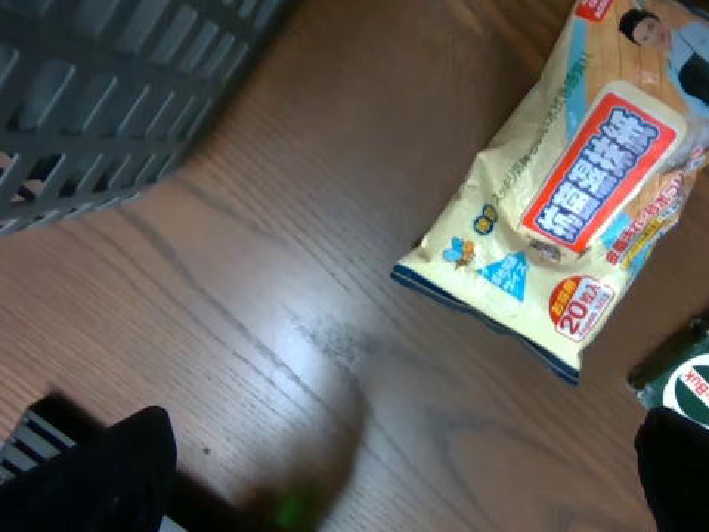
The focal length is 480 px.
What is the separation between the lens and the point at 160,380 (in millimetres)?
365

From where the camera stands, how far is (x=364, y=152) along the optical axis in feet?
1.02

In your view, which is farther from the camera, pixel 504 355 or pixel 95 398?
pixel 95 398

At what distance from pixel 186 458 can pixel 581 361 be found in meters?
0.30

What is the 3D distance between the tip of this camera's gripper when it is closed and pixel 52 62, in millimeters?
154

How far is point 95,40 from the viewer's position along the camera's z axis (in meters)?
0.17

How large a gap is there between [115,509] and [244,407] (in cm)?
27.7

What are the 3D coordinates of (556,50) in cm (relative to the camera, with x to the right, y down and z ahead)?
(11.1, -11.8, 25.2)

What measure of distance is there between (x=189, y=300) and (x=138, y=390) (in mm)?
84

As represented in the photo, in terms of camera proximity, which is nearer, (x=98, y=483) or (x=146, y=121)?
(x=98, y=483)

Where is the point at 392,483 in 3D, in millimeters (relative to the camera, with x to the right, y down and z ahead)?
(28, 159, 347)

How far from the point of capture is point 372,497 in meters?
0.35

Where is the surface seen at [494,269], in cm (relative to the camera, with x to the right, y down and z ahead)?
(8.1, 0.2, 27.2)

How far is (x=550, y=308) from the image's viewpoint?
0.890 feet

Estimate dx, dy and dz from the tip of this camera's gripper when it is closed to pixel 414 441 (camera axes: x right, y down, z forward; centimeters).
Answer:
(3.5, 9.1, 24.3)

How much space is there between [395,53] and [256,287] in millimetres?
178

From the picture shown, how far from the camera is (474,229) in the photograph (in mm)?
272

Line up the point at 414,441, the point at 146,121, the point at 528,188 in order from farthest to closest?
the point at 414,441 → the point at 528,188 → the point at 146,121

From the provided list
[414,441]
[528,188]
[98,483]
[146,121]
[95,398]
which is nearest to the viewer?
[98,483]

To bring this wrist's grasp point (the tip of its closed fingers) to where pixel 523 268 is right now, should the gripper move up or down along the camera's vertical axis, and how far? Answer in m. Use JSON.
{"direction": "up", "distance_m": 0.033}

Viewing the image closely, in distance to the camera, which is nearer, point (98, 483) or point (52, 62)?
point (98, 483)

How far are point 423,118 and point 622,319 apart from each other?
184mm

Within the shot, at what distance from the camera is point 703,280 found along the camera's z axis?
28.4cm

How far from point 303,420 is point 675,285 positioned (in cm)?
26.9

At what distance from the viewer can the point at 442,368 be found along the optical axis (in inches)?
12.80

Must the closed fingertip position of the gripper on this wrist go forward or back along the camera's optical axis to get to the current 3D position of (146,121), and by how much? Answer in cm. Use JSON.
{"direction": "forward", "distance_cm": 14.0}

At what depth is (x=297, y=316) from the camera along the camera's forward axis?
0.34 meters
